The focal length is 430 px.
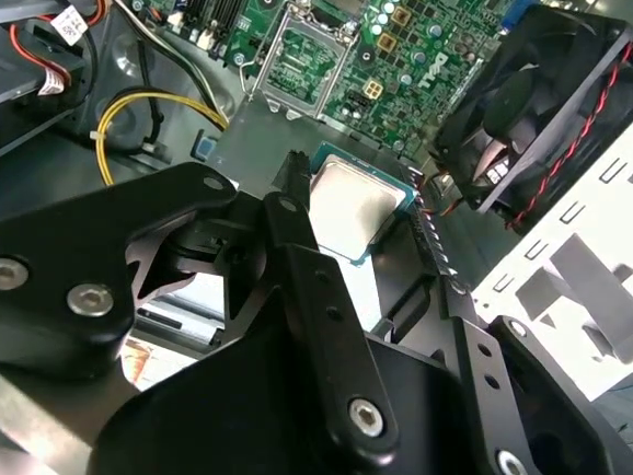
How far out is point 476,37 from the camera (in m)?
0.290

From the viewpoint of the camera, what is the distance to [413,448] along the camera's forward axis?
0.229 feet

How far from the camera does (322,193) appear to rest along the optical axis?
147 mm

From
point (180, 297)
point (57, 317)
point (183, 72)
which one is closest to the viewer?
point (57, 317)

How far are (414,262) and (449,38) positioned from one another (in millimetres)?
223

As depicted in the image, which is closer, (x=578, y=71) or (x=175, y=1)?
(x=578, y=71)

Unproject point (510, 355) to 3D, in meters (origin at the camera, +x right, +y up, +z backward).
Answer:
(0.049, -0.030, -0.110)

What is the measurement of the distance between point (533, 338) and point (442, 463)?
0.194 feet

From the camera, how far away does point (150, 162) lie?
0.354m

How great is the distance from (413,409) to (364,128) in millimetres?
272

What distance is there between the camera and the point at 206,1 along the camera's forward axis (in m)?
0.278

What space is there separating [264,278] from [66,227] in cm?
4.0

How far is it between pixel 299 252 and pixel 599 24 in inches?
6.79

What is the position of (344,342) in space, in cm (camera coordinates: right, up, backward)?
(0.5, -1.8, -7.4)

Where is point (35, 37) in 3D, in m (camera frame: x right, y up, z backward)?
(-0.194, 0.138, -0.295)

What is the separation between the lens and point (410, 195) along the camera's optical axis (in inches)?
5.86

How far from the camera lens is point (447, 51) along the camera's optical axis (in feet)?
0.970

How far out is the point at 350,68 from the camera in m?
0.303

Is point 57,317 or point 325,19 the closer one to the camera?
point 57,317

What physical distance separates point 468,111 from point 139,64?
0.232 m

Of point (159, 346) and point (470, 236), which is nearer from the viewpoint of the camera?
point (159, 346)

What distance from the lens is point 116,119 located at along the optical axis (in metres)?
0.336

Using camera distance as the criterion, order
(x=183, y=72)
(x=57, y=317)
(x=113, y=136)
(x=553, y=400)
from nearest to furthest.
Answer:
1. (x=57, y=317)
2. (x=553, y=400)
3. (x=183, y=72)
4. (x=113, y=136)
